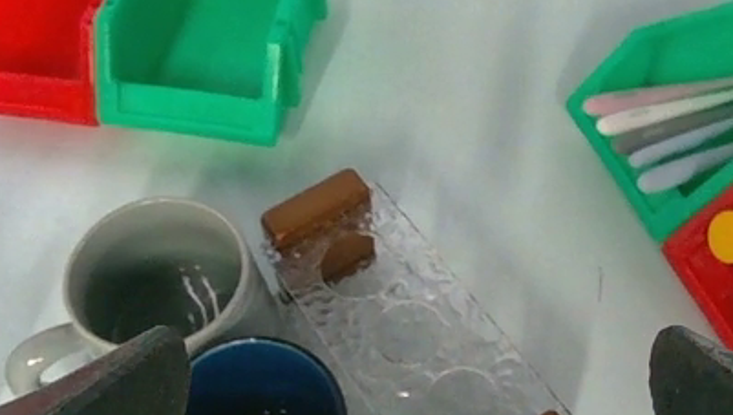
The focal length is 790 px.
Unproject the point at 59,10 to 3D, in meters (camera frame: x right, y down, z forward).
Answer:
(-0.235, -0.151, 0.628)

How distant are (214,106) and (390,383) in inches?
9.04

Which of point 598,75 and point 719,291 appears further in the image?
point 598,75

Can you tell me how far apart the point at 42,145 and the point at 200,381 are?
269 mm

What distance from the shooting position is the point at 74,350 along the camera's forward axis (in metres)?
0.38

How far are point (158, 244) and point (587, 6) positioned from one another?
37.3cm

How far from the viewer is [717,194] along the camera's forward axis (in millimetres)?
425

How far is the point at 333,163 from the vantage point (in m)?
0.53

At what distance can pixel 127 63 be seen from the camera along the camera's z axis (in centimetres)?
53.5

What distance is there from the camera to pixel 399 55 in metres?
0.58

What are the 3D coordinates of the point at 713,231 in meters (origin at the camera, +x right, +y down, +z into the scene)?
(0.189, 0.013, 0.414)

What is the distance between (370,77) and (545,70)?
126 mm

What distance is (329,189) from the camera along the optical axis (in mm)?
424

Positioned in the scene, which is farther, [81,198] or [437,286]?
[81,198]

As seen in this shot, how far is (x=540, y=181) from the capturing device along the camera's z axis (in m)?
0.51

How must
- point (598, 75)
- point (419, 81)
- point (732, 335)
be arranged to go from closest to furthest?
point (732, 335)
point (598, 75)
point (419, 81)

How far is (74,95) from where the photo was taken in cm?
52.7

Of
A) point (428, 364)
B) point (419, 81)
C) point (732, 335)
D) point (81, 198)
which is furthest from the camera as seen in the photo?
point (419, 81)

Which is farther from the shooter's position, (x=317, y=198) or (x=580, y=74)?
(x=580, y=74)

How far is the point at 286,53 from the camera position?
1.657 feet

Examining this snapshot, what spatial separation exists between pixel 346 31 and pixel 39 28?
0.23 meters

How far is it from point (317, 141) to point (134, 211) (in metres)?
0.16

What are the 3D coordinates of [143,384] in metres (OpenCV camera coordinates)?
(-0.036, 0.029, 0.127)
